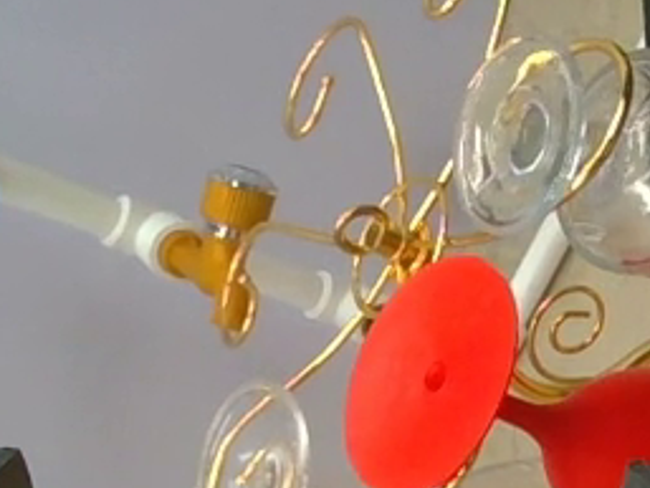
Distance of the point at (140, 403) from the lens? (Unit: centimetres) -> About 75.4 centimetres.
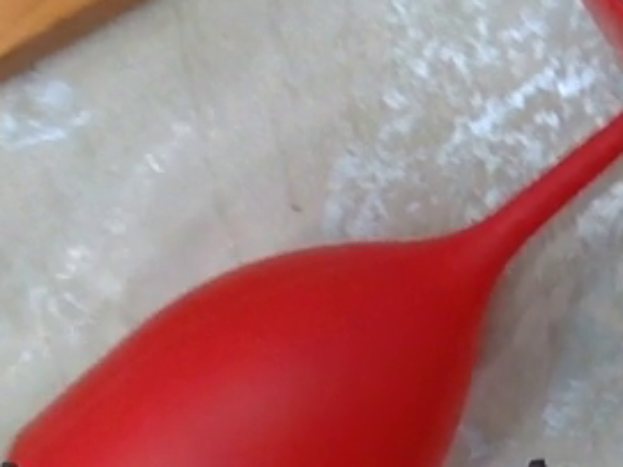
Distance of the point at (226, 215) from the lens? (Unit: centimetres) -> About 27.9 centimetres.
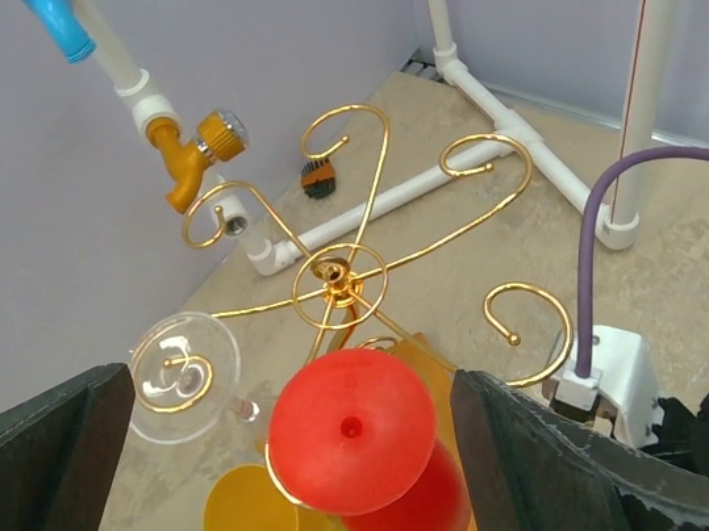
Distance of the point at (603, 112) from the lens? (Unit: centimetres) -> About 78.9 centimetres.
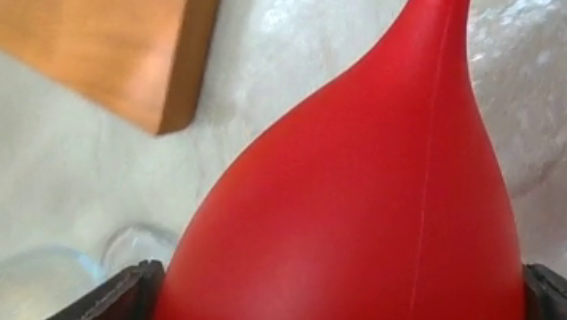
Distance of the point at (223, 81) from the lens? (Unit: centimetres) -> About 26.4 centimetres.
